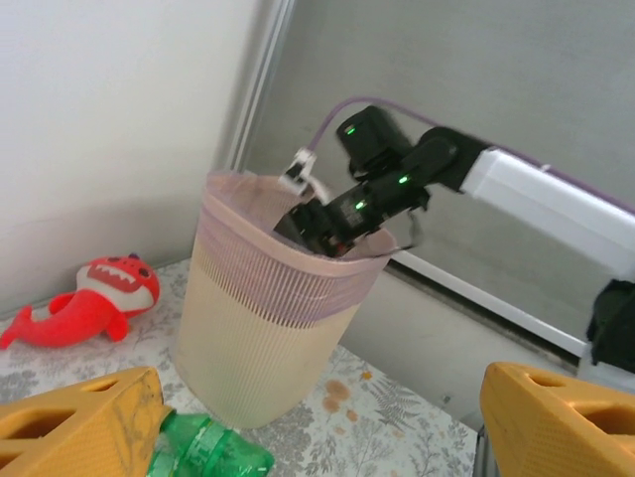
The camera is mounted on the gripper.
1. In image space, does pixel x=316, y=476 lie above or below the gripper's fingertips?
Pixel x=316, y=476 appears below the gripper's fingertips in the camera image.
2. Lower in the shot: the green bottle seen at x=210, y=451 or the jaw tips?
The green bottle seen at x=210, y=451 is lower in the shot.
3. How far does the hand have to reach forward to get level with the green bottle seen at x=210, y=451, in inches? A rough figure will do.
Looks like 9 inches.
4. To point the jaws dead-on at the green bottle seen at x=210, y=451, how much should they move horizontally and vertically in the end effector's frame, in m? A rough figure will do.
Shift 0.12 meters to the left and 0.34 meters down.
